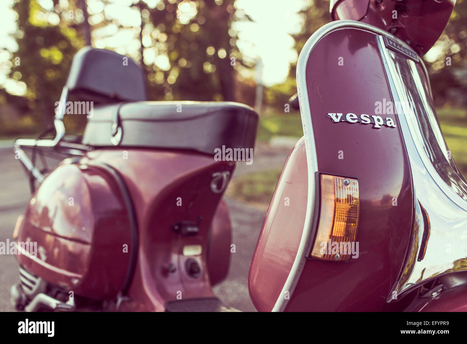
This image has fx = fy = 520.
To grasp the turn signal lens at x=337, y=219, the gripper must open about 6.0 cm.
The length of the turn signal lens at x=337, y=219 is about 13.1 cm.
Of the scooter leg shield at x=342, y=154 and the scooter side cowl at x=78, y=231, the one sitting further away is the scooter side cowl.
